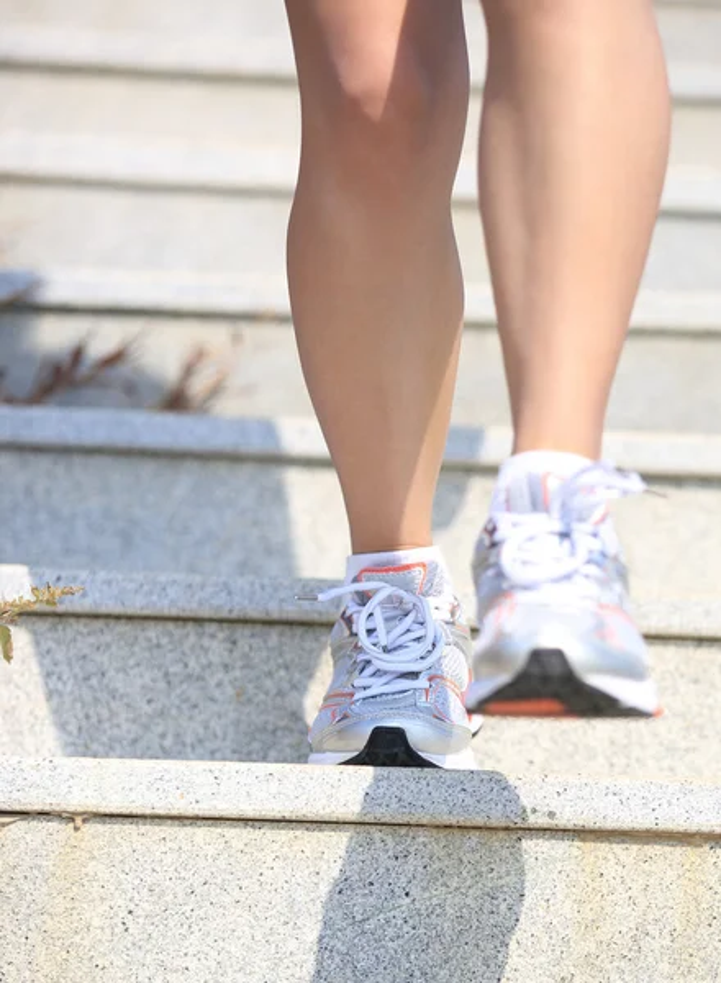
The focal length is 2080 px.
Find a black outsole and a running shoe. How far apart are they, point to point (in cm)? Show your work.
Black outsole: at (554, 688), depth ~ 117.1 cm
Running shoe: at (559, 603), depth ~ 121.4 cm
Gap across the image ~ 4.6 cm
Depth gap = 121.4 - 117.1 = 4.3 cm
Total distance = sqrt(gap across the image**2 + depth gap**2) = sqrt(4.6**2 + 4.3**2) = 6.3 cm
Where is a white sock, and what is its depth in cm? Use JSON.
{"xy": [394, 561], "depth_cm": 128.2}
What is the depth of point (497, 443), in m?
1.700
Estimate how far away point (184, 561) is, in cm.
167.6
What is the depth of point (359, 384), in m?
1.259
